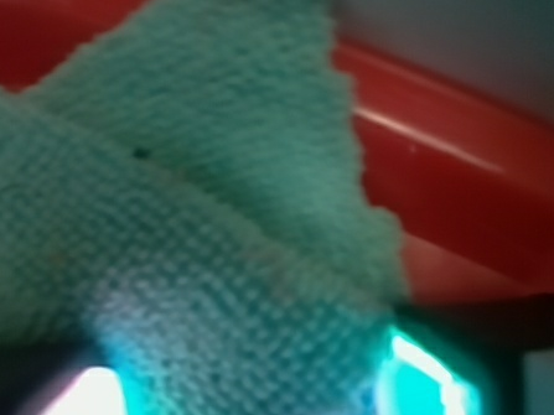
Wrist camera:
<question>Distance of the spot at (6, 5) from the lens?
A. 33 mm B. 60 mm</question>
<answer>B</answer>
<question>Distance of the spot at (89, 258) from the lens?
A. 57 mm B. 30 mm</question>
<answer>A</answer>
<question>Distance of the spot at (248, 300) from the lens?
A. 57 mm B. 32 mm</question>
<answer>A</answer>
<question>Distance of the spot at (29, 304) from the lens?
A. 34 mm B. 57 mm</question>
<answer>B</answer>
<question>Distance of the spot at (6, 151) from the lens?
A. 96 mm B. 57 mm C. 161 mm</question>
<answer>B</answer>
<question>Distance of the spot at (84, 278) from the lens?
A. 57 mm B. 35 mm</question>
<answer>A</answer>
